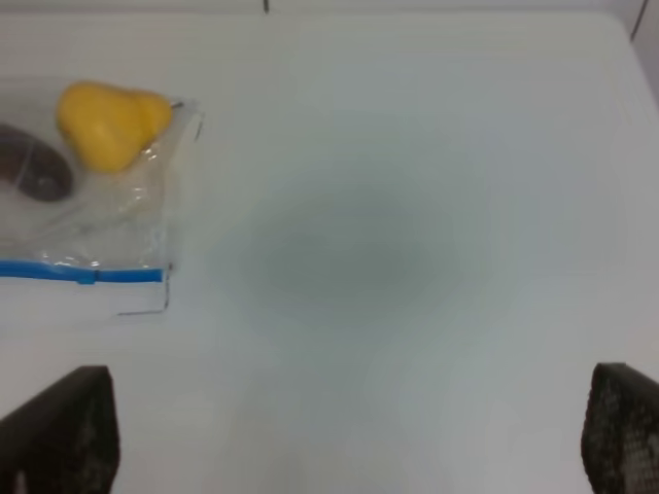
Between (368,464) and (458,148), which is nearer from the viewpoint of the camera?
(368,464)

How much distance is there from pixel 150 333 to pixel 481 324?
0.239 m

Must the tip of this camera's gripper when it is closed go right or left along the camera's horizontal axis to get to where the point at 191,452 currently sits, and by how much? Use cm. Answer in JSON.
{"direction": "left", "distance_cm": 9.2}

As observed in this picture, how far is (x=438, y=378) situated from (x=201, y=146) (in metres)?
0.302

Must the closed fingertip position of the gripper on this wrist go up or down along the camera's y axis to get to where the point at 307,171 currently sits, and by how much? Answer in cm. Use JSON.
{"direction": "up", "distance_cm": 10.0}

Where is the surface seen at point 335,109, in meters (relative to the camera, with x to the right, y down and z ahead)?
(0.007, -0.134, 0.588)

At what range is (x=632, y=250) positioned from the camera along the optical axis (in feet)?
1.544

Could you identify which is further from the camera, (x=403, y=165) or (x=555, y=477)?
(x=403, y=165)

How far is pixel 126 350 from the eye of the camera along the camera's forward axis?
44.9 cm

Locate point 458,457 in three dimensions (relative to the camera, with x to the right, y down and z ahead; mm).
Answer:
(81, 128, 386)

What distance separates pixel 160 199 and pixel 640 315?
1.259 feet

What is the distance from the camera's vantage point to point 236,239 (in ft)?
1.642

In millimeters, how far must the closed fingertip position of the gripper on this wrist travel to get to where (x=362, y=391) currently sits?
303

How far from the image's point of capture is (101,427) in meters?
0.113

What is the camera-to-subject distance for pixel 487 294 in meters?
0.455

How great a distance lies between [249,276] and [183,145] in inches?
6.47

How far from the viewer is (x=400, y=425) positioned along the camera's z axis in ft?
1.314

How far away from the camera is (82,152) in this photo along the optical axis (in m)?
0.520

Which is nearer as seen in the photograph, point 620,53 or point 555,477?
point 555,477

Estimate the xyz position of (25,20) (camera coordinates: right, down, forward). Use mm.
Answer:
(-343, -262, 711)

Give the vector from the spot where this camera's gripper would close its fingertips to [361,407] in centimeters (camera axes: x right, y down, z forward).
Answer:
(1.8, 7.2, 29.0)

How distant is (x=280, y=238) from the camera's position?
498 millimetres

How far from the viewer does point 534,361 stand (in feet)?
1.381

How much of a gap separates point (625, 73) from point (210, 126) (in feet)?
1.297

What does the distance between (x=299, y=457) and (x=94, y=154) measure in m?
0.299
